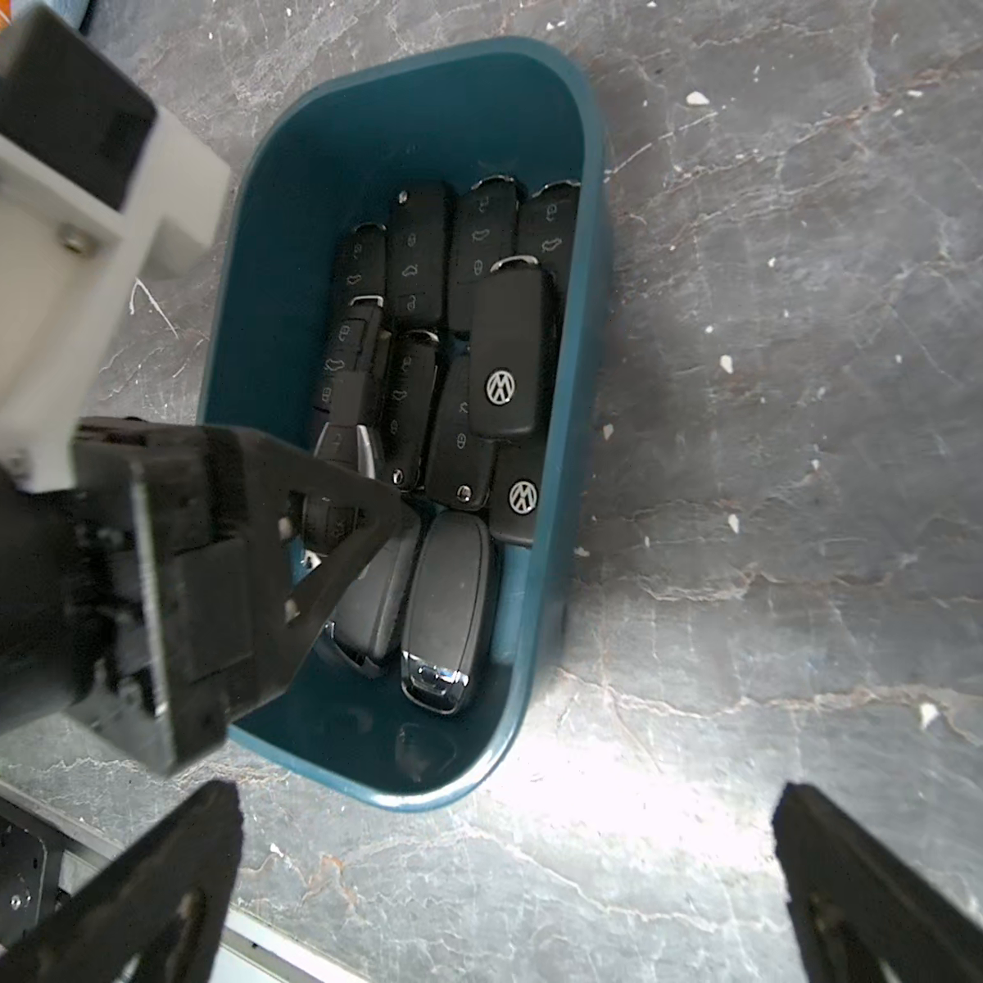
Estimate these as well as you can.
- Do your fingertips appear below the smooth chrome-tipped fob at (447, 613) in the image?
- yes
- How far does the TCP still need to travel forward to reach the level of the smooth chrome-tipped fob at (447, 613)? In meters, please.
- 0.124 m
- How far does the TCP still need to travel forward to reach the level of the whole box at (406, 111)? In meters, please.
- 0.203 m
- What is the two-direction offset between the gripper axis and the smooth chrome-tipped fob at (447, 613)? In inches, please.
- left: 1.2 in; down: 2.3 in
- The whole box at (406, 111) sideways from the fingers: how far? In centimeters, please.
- left: 4.6 cm
